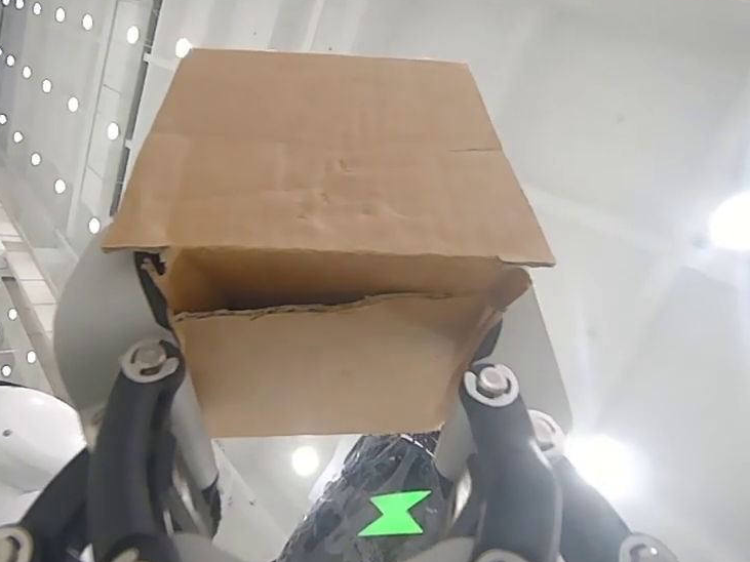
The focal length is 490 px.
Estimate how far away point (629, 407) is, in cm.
438.9
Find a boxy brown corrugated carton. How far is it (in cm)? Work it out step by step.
Location: (342, 223)
Edges: (104, 240), (550, 253)
Apparent span = √((550 - 104)² + (253 - 240)²) = 446 px
True span ≈ 8.6 cm
Depth = focal length · true span / apparent span = 490 · 8.6 / 446 = 9.4 cm
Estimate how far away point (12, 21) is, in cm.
775.6
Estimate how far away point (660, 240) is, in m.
4.17
